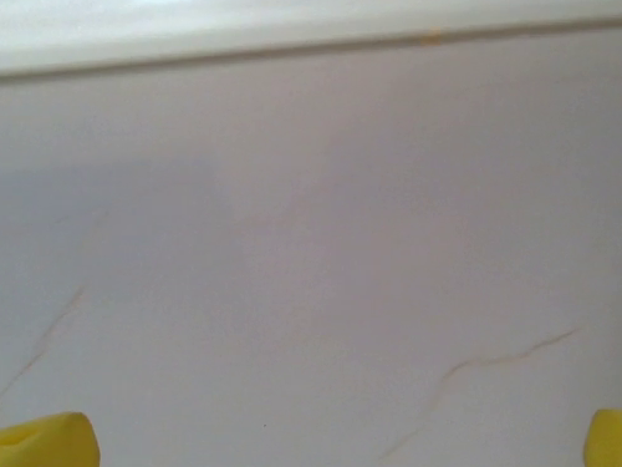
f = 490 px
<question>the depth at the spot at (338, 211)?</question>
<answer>30.9 cm.</answer>
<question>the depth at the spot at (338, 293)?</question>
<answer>26.9 cm.</answer>
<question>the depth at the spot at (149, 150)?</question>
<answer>36.3 cm.</answer>
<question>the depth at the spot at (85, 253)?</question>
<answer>30.3 cm.</answer>
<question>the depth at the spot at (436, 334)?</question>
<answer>24.7 cm.</answer>
